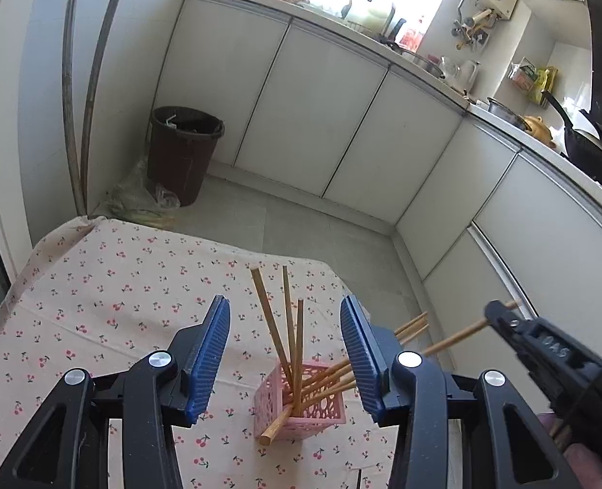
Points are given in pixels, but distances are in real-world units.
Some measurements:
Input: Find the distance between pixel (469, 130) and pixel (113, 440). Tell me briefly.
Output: Roughly 138.7 centimetres.
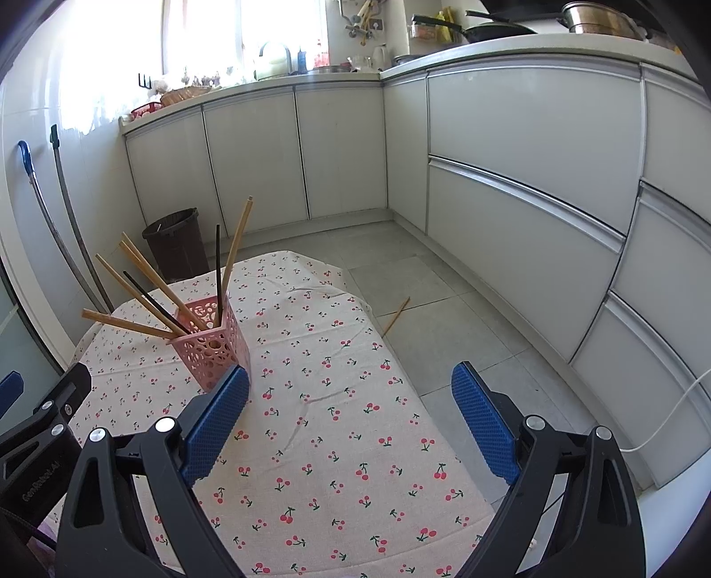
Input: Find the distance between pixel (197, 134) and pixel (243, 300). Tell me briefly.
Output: Roughly 94.2 centimetres.
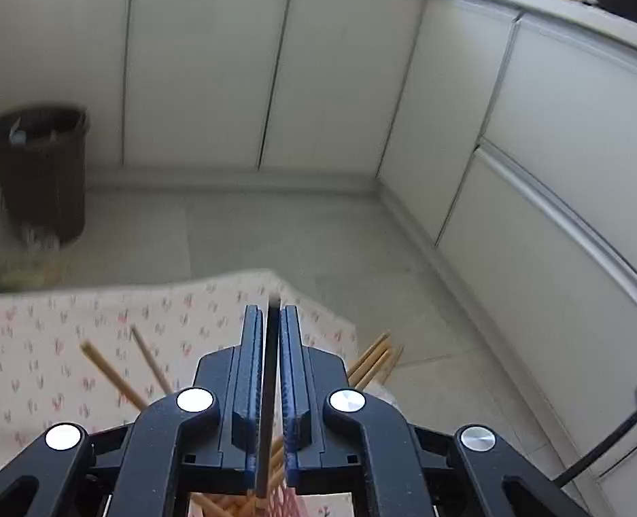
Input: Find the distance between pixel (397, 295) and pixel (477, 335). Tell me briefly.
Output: Roughly 23.7 centimetres.
